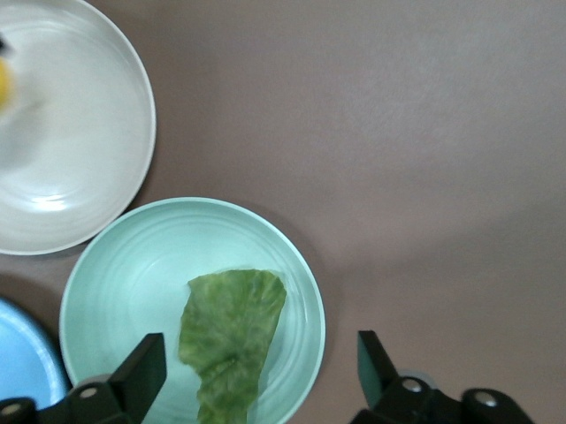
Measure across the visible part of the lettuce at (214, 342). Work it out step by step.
Actual span ≈ 6.8 cm
Edge pixels: (180, 336), (267, 353)
Span in pixels = √((267 - 180)² + (353 - 336)²) = 89 px
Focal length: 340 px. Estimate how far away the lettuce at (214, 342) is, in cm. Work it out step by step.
Depth = focal length × actual span / span in pixels = 340 × 6.8 / 89 = 26.0 cm
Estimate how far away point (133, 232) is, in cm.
24.9
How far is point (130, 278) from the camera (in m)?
0.260
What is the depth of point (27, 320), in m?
0.253
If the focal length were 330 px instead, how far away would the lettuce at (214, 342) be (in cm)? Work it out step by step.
Depth = focal length × actual span / span in pixels = 330 × 6.8 / 89 = 25.2 cm
